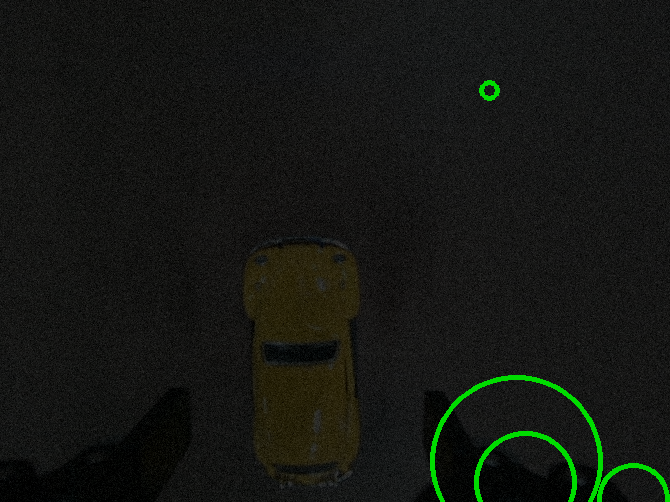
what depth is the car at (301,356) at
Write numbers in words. Fifteen centimetres
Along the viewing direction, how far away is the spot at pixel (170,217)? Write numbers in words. Seventeen centimetres
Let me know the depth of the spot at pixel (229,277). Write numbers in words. Eighteen centimetres
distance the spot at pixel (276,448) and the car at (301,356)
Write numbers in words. Four centimetres
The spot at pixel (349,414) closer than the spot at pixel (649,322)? Yes
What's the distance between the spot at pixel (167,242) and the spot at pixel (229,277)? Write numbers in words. Three centimetres
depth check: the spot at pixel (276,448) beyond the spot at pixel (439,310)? No
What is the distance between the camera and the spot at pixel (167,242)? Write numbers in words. Seventeen centimetres
